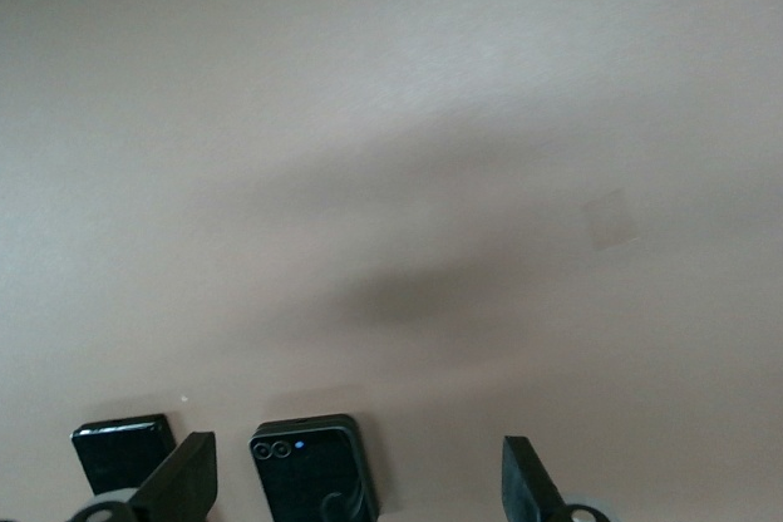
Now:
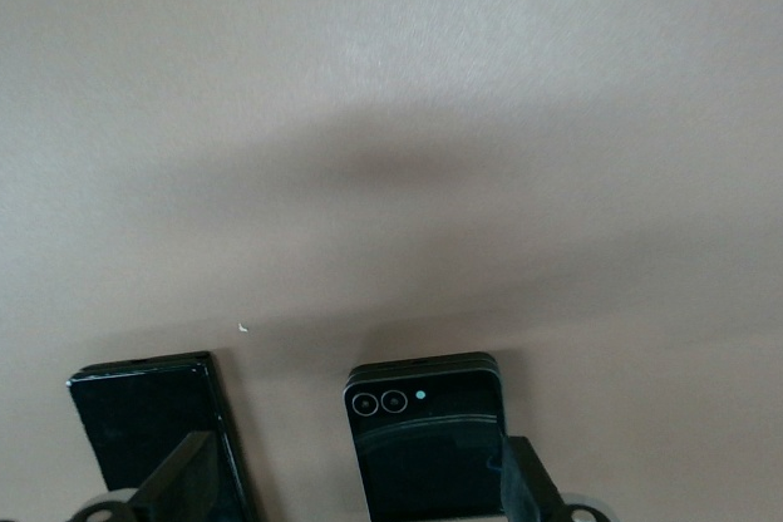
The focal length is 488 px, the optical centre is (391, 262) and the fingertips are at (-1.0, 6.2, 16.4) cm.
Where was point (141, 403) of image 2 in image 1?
[118, 450]
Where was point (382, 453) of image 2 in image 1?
[277, 484]
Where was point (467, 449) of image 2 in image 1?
[330, 484]
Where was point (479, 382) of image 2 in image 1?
[336, 436]
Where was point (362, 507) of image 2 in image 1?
out of view
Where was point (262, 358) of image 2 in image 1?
[199, 417]
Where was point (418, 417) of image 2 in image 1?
[297, 460]
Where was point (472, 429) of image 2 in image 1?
[333, 470]
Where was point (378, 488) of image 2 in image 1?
[276, 509]
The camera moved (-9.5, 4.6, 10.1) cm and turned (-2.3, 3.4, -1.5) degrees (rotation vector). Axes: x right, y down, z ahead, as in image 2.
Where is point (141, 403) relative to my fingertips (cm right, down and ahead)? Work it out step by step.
Same point in image 1: (118, 450)
Lens distortion: small
Corrected for the turn = (118, 450) rotated by (2.3, -3.4, 1.5) degrees = (78, 426)
Shift in x = 78 - 141 = -63 px
Pixels from centre = 78 - 391 = -313 px
Depth = (focal length * move right - pixels from centre * move ahead) / shift = (488 * (-9.5) - (-313) * 10.1) / (-63) = (-4636 - (-3161.3)) / (-63) = -1474.7 / (-63) = 23.4 cm
Right of the camera: about -12.1 cm
Down from the camera: about 6.8 cm
From the fingertips = (right, down, depth) - fingertips = (-12.1, 6.8, 23.4) - (-1.0, 6.2, 16.4) = (-11.1, 0.6, 7.0) cm
Between the fingers? no
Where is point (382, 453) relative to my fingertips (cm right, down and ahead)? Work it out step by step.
Same point in image 1: (277, 484)
Lens distortion: small
Corrected for the turn = (277, 484) rotated by (2.3, -3.4, 1.5) degrees = (243, 461)
Shift in x = 243 - 382 = -139 px
Pixels from centre = 243 - 391 = -148 px
Depth = (focal length * move right - pixels from centre * move ahead) / shift = (488 * (-9.5) - (-148) * 10.1) / (-139) = (-4636 - (-1494.8)) / (-139) = -3141.2 / (-139) = 22.6 cm
Right of the camera = (x - centre x) * depth / focal length = (382 - 391) * 22.6 / 488 = -0.4 cm
Down from the camera = (y - centre y) * depth / focal length = (453 - 262) * 22.6 / 488 = 8.8 cm
From the fingertips = (right, down, depth) - fingertips = (-0.4, 8.8, 22.6) - (-1.0, 6.2, 16.4) = (0.6, 2.6, 6.2) cm
Between the fingers? no
